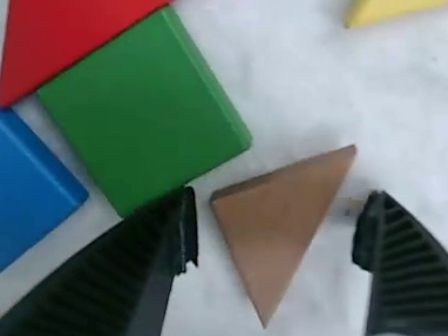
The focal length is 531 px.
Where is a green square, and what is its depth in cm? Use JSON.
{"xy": [143, 109], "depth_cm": 12.2}
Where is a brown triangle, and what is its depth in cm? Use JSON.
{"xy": [278, 215], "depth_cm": 12.4}
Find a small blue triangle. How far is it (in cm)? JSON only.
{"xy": [19, 187], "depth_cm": 13.0}
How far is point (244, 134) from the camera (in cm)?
12.1
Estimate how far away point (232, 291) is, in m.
0.141
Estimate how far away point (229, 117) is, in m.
0.120
